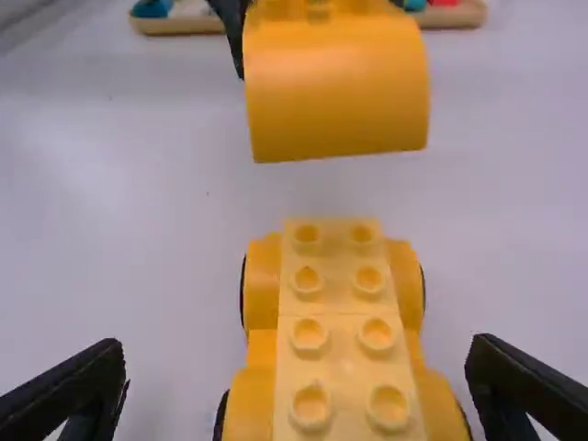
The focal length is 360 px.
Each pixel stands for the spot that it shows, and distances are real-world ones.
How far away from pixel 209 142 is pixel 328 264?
150 millimetres

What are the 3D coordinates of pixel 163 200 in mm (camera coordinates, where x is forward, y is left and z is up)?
(188, 69, 13)

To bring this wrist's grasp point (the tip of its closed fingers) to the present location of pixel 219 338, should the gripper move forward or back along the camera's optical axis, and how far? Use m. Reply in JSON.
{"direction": "forward", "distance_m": 0.038}

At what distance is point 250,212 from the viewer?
7.11 inches

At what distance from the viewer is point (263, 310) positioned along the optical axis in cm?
10.8

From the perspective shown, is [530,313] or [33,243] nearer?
[530,313]

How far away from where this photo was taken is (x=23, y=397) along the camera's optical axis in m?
0.06

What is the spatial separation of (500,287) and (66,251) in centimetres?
19.0

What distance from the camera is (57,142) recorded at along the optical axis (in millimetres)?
229

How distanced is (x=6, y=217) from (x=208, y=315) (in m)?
0.13

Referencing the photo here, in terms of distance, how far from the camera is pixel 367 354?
0.278ft

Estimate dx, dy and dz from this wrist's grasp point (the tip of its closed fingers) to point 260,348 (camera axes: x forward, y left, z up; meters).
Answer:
(0.007, 0.011, 0.000)

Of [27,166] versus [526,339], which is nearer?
[526,339]

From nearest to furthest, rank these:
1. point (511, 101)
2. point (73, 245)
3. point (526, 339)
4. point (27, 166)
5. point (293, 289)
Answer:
point (293, 289) < point (526, 339) < point (73, 245) < point (27, 166) < point (511, 101)

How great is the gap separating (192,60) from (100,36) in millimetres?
136

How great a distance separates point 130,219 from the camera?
17.8 centimetres

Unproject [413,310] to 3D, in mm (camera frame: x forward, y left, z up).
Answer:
(108, -36, -26)

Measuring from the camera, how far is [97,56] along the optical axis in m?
0.34

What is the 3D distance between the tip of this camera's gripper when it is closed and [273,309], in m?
0.02

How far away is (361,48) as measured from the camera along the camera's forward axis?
2.77 inches

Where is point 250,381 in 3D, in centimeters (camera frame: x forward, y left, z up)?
(8.7, 1.1, -3.8)

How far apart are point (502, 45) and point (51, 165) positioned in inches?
15.49

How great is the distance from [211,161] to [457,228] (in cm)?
13.8

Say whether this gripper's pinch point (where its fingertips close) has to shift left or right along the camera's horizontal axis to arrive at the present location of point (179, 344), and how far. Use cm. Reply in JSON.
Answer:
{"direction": "left", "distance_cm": 4.3}

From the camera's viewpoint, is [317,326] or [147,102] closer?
[317,326]

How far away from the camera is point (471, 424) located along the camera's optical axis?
11.1 centimetres

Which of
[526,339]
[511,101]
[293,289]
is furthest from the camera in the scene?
[511,101]
